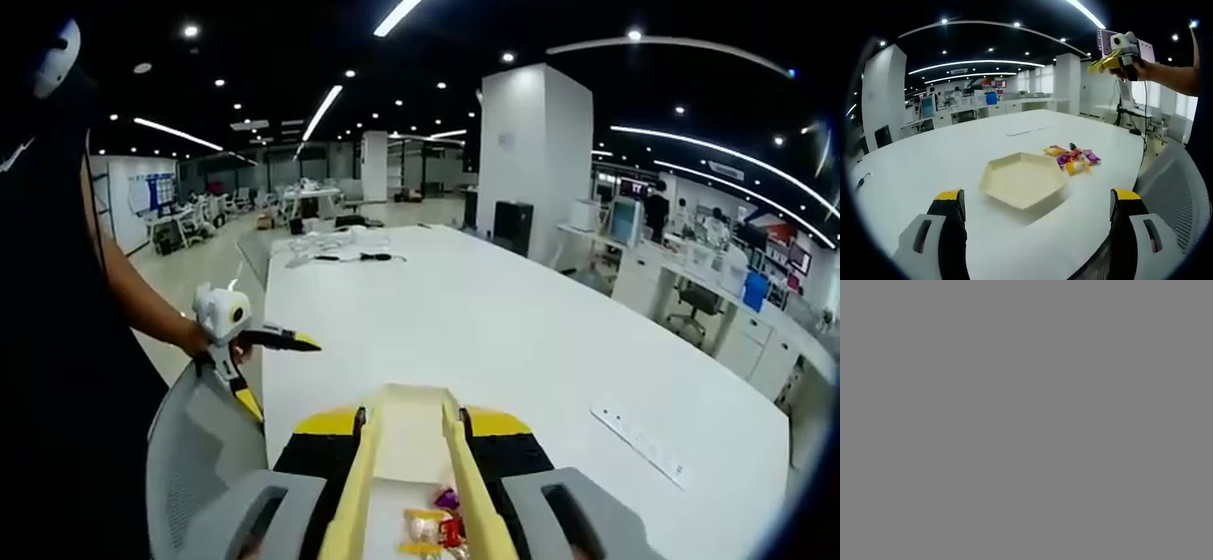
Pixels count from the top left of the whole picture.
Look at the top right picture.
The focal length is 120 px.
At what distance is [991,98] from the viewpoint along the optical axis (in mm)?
2459

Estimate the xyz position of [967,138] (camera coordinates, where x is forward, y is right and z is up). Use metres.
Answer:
(0.619, -0.381, 0.005)

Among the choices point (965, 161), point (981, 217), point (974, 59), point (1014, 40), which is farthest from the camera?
point (974, 59)

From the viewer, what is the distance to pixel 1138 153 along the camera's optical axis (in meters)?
0.41

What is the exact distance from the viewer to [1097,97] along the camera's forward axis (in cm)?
431.6

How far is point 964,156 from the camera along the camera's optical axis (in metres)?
0.43

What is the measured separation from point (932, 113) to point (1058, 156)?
7.792 ft

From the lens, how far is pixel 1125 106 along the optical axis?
839mm

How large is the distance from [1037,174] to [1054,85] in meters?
4.96

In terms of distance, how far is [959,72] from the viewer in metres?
4.69

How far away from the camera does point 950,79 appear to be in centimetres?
505.8

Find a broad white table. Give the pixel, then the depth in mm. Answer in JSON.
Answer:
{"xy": [957, 157], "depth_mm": 416}

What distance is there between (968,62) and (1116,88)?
235.94 inches

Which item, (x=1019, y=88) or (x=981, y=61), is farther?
(x=1019, y=88)

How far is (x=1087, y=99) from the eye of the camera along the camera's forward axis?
469.2cm

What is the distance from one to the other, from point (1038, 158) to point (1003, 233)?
0.24 m

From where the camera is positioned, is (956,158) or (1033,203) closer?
(1033,203)

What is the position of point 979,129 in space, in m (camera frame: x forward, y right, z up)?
(0.763, -0.375, 0.061)
